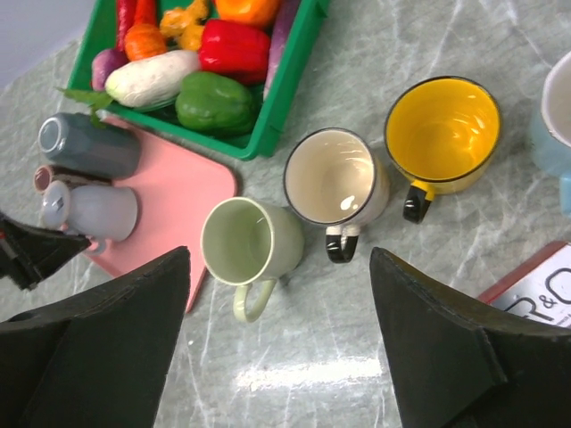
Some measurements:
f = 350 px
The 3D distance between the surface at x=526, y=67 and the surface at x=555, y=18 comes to 4.9 cm.
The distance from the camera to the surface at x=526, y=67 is 33.3 cm.
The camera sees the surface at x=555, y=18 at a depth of 32.8 cm.
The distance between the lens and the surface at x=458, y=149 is 34.4 cm.
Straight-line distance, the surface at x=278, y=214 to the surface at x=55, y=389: 29.9 cm.
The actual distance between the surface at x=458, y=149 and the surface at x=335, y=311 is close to 21.2 cm.
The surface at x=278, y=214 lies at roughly 36.2 cm from the camera.
